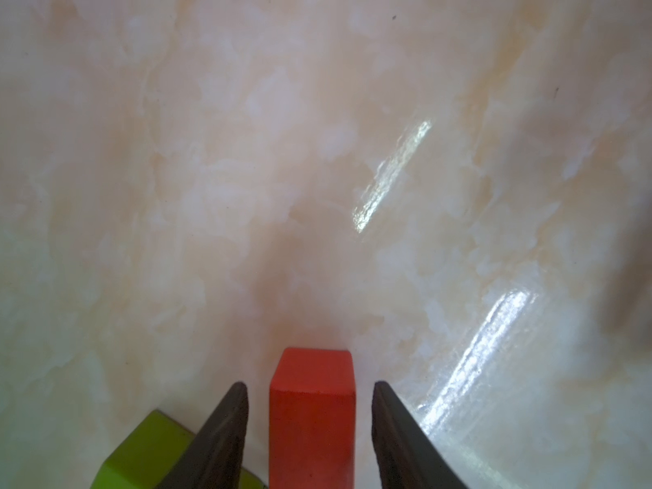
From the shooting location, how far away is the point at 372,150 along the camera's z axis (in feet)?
0.367

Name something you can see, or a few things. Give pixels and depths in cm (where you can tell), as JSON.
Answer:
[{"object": "matte green brick", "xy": [141, 453], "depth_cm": 10.4}, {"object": "matte red rectangular brick", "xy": [311, 418]}]

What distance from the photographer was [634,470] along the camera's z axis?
0.117 m

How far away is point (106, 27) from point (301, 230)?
0.118 meters

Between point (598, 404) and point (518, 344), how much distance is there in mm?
38

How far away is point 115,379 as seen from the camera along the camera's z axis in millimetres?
124

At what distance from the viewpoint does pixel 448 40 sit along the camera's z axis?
0.108 meters

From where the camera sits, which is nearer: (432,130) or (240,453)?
(240,453)

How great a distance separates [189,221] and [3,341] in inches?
4.33

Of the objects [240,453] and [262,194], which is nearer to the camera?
[240,453]

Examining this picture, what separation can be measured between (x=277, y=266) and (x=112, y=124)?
0.094 m

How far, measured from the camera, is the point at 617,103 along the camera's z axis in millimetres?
107

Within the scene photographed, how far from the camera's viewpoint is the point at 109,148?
0.116 m

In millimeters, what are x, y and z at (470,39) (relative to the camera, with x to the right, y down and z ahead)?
(56, -74, 108)

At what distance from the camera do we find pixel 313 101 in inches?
4.38

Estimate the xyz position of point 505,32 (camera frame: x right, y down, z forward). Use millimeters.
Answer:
(69, -76, 107)

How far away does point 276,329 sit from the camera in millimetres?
119
